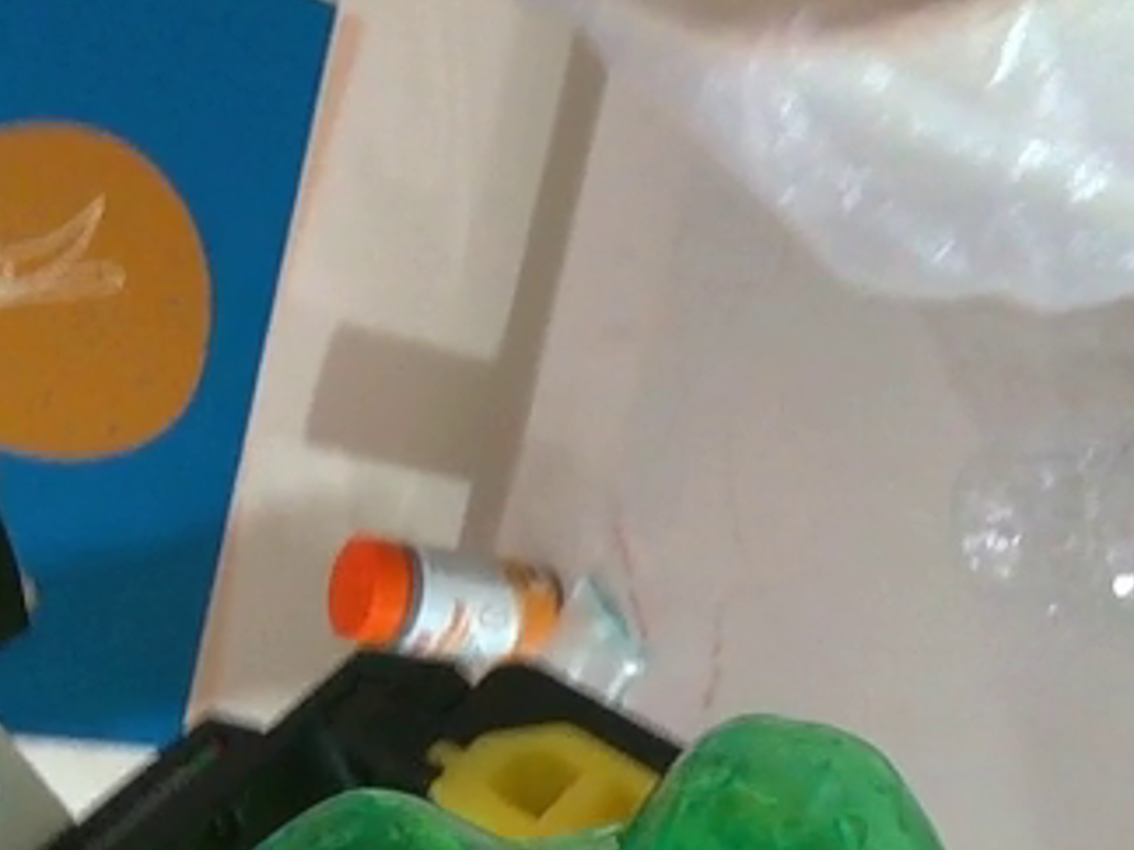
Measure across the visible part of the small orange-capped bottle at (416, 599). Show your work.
Real span ≈ 11.2 cm
Opposite edges: (329, 583), (553, 626)
Span in the image = sqrt((553 - 329)^2 + (626 - 583)^2) = 228 px
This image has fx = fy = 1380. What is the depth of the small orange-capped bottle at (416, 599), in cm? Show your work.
Distance = focal length * real span / span in the image = 1380 * 11.2 / 228 = 67.8 cm
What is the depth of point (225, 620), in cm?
75.6
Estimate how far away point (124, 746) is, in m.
0.735
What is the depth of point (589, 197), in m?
0.746
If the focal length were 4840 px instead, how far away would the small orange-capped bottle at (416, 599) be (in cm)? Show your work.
Distance = focal length * real span / span in the image = 4840 * 11.2 / 228 = 237.8 cm
